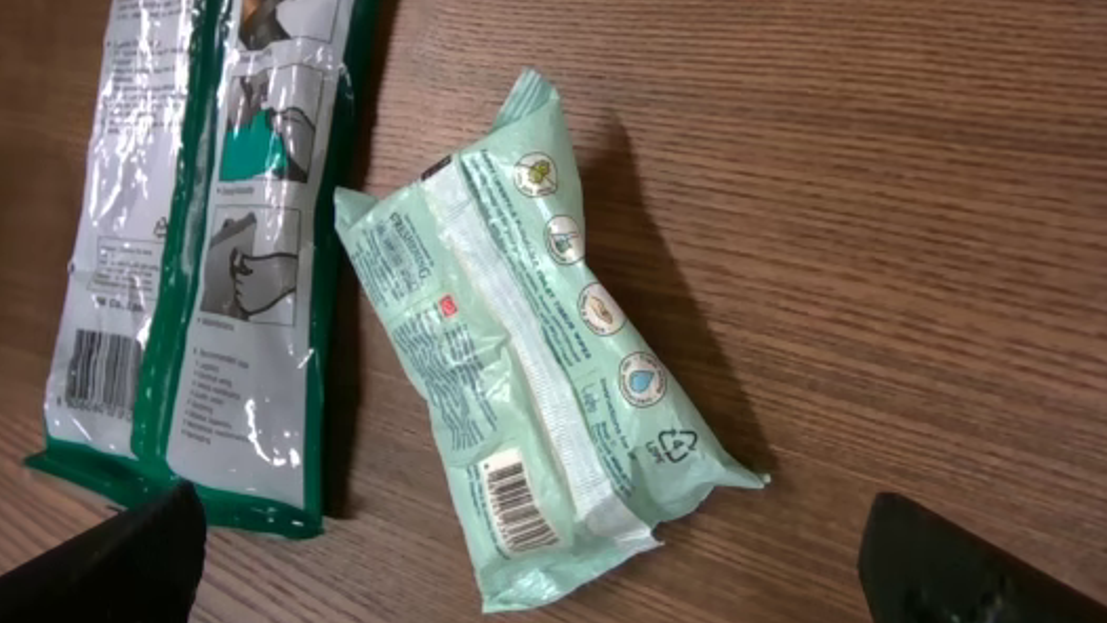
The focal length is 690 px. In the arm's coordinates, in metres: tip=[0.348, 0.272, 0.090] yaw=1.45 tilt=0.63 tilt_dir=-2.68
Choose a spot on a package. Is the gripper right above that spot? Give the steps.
Package: pixel (584, 455)
Going straight down, the gripper lands at: (645, 449)
Error right in the picture ≈ -0.016 m
Error up in the picture ≈ -0.003 m
Picture right, in the arm's axes = (cos(yaw), sin(yaw)) = (cos(1.45), sin(1.45)) = (0.121, 0.993)
Picture up, in the arm's axes = (-sin(yaw), cos(yaw)) = (-0.993, 0.121)
Move = error right × picture right + error up × picture up = -0.016 × (0.121, 0.993) + (-0.003) × (-0.993, 0.121) = (0.001, -0.016) m
Target = tip + move = (0.348, 0.272) + (0.001, -0.016) = (0.349, 0.256) m
Distance to move = √(0.001² + (-0.016)²) = 0.016 m
Lined up (within 0.02 m)? 0.016 < 0.02, so yes
